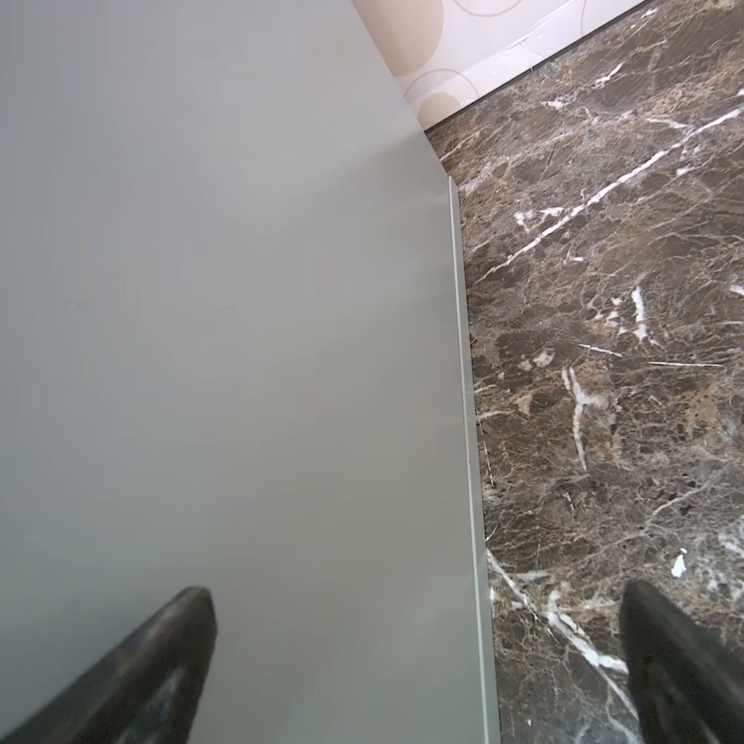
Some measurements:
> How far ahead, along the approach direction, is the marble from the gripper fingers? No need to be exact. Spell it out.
Two hundred fifty-three millimetres.
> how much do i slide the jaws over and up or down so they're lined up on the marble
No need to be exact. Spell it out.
Right by two hundred thirty millimetres; up by sixty-five millimetres.
